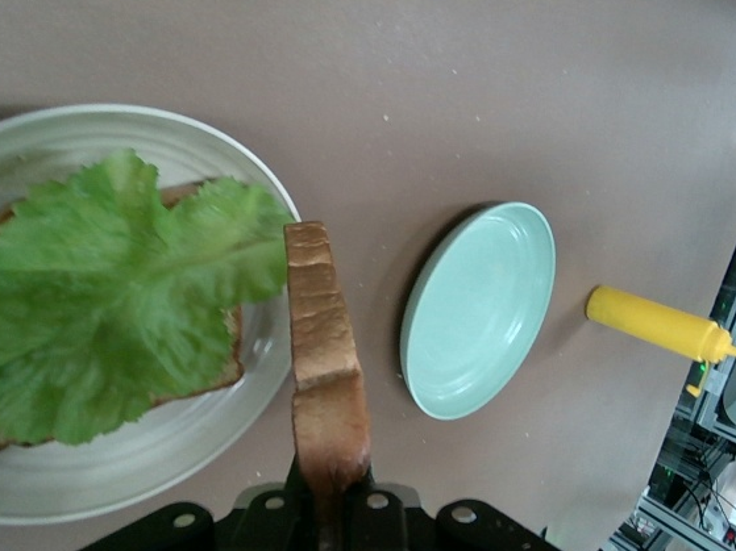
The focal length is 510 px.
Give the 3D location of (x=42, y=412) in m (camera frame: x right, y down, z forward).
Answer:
(-0.138, 0.058, 0.215)

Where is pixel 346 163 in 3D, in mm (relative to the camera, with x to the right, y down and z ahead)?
(-13, -71, 322)

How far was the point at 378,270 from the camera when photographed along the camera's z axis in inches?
14.72

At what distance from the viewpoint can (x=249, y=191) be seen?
251 millimetres

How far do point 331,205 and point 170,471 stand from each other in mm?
183

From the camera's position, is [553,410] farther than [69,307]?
Yes

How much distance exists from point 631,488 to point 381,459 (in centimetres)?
105.2

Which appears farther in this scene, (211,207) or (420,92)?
(420,92)

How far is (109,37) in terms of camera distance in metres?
0.21

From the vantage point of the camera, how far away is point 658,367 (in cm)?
102.6

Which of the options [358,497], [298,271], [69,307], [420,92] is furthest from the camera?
[420,92]

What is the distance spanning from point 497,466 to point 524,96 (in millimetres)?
441

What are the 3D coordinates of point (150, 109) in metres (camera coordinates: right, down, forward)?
(-0.093, -0.071, 0.217)

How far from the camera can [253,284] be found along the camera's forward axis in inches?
9.68

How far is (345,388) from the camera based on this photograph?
0.13 m

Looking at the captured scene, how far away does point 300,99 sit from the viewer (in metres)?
0.28

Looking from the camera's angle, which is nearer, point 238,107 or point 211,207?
point 211,207

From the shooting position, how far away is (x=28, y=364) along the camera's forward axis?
205 millimetres

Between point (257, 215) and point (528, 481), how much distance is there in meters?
0.64

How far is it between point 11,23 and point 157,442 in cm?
21.2

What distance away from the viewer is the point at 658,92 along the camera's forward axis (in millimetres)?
592

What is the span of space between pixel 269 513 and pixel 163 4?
217 mm

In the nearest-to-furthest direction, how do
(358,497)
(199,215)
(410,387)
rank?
(358,497) → (199,215) → (410,387)
